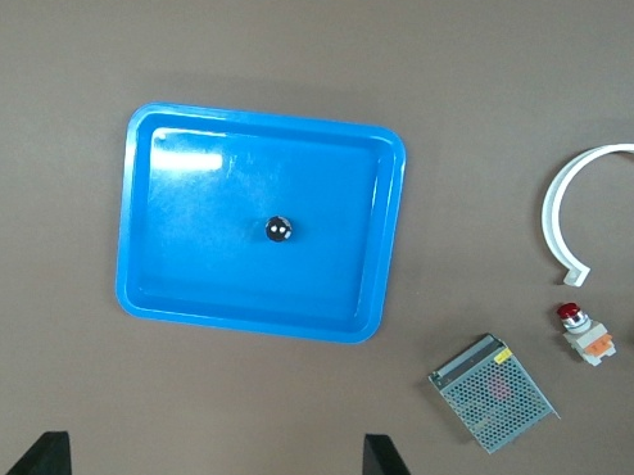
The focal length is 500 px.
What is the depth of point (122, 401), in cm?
67.6
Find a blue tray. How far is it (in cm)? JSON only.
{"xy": [259, 217], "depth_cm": 63.1}
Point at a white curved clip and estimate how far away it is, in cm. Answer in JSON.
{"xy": [549, 216], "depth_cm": 60.2}
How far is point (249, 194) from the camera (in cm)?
62.7
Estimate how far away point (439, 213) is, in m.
0.624
